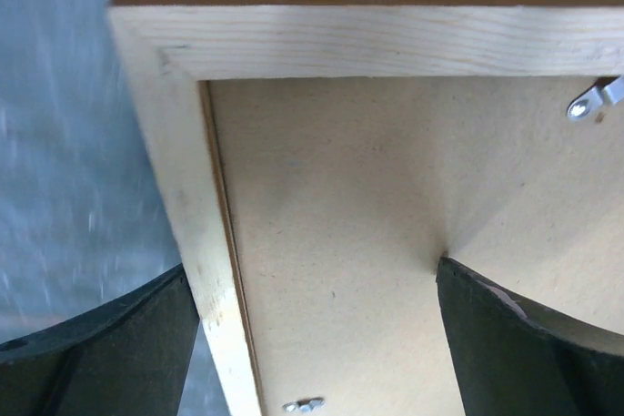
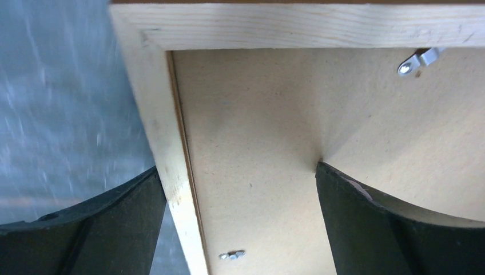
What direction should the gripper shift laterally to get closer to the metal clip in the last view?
right
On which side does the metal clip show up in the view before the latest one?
right
